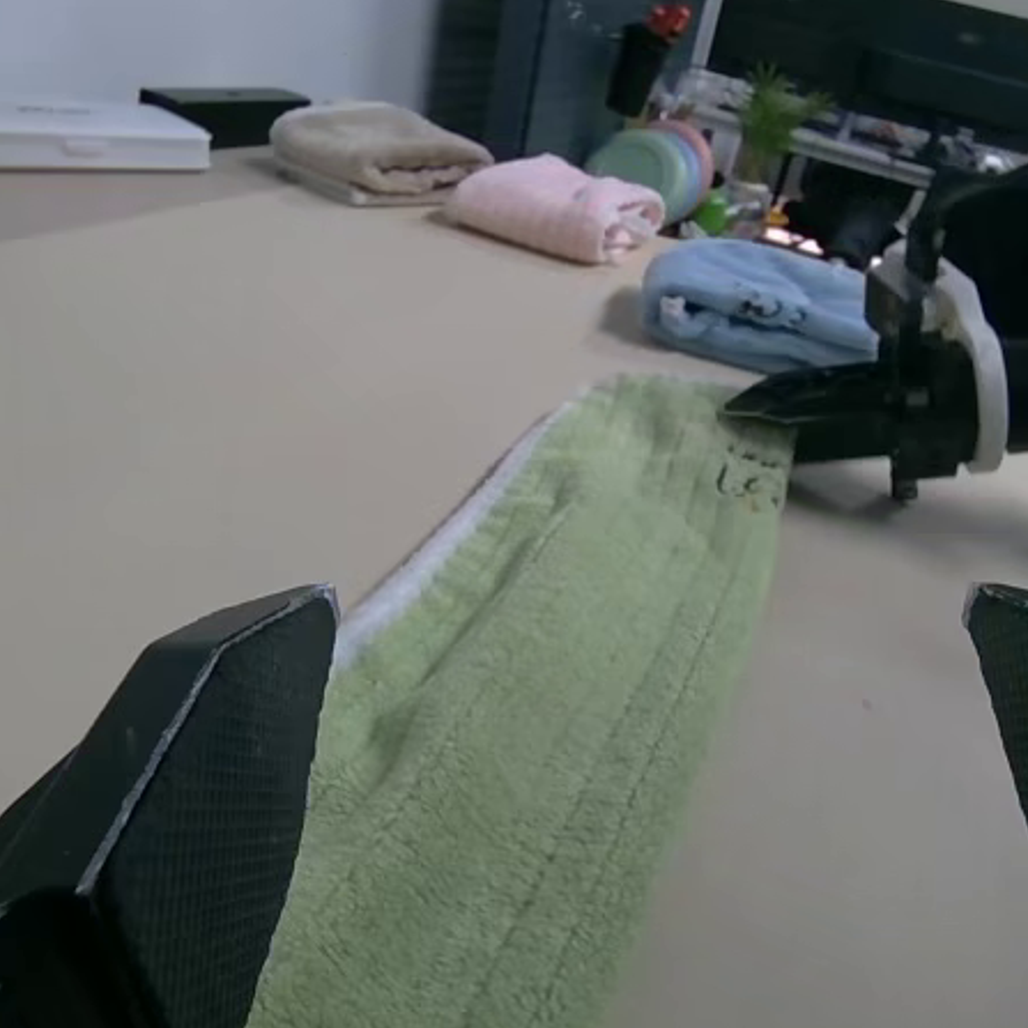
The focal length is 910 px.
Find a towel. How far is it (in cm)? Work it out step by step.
Pixel: (546, 205)
Opposite edges: (470, 178), (652, 238)
Size in the image = sqrt((652 - 470)^2 + (238 - 178)^2) = 192 px
True size: about 15.3 cm
Distance from the camera = focal length * true size / size in the image = 910 * 15.3 / 192 = 72.5 cm
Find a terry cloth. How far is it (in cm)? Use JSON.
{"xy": [764, 309], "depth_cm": 54.4}
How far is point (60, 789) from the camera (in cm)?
6.1
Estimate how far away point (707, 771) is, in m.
0.240
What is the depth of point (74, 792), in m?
0.061
